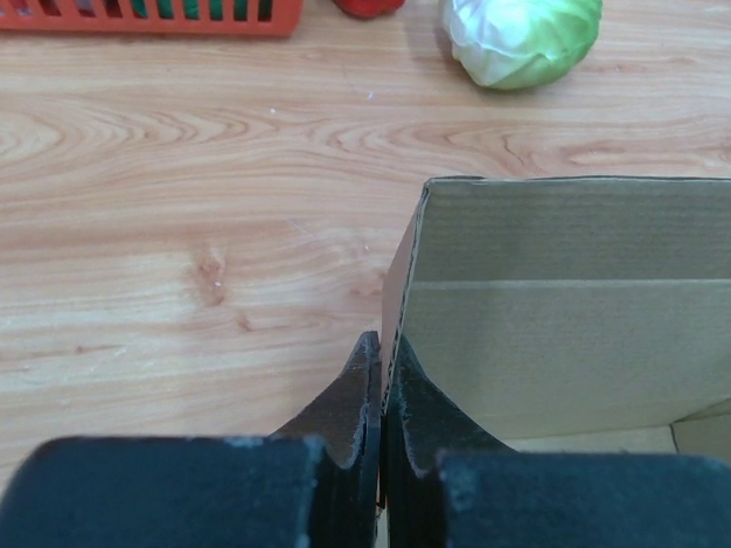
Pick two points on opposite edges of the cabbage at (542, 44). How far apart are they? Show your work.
True span ≈ 8.6 cm
Edges: (453, 44), (592, 44)
Span in the image = 592 - 453 = 139 px
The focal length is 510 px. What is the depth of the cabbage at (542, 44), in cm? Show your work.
Depth = focal length * true span / span in the image = 510 * 8.6 / 139 = 31.6 cm
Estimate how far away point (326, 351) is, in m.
0.258
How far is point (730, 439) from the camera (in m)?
0.242
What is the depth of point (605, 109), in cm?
36.5
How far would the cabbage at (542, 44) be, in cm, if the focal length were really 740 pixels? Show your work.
Depth = focal length * true span / span in the image = 740 * 8.6 / 139 = 45.8 cm
